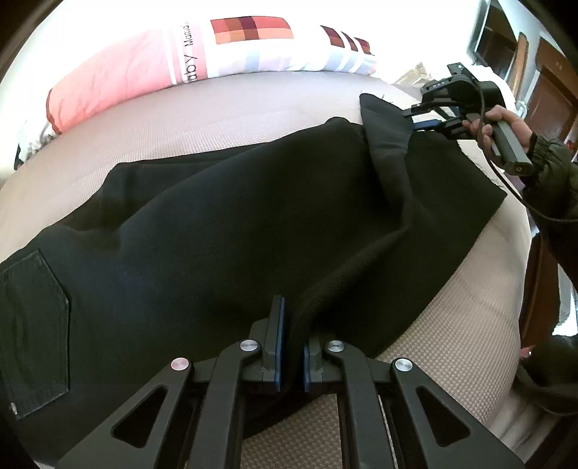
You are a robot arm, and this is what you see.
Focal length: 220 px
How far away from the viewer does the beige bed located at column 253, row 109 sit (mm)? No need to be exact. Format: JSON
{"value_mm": 267}
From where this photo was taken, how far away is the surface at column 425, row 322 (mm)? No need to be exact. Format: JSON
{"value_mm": 129}
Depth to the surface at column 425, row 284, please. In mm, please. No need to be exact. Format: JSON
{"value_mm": 140}
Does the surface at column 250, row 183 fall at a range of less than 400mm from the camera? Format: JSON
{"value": true}
